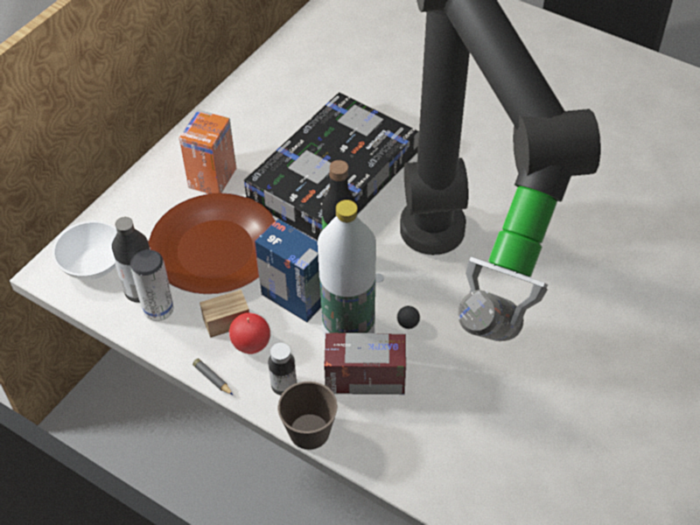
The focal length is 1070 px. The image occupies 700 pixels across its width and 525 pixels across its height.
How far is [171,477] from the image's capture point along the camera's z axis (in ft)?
7.850

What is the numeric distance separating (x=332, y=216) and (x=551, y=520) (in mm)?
595

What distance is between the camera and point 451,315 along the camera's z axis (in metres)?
1.817

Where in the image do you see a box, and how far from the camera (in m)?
[365,363], 1.659 m

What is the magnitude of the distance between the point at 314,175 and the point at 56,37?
0.541 metres

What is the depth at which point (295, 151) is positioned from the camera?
6.506ft

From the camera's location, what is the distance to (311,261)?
1707 mm

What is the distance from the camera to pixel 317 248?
5.649 feet

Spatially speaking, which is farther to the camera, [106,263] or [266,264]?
[106,263]

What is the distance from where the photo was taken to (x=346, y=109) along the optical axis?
2.052 metres

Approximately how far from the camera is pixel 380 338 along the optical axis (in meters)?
1.689

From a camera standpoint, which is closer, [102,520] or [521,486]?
[102,520]

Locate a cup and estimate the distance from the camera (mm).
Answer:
(308,413), 1691 mm

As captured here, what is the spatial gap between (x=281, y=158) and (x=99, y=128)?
455 millimetres

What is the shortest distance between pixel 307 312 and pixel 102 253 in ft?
1.313

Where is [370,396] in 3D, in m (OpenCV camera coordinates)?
(0.033, 0.216, 1.717)

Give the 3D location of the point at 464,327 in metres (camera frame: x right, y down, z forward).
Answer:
(0.153, 0.087, 1.428)

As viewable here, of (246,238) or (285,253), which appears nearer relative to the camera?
(285,253)

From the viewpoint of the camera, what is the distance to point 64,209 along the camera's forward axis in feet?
7.255
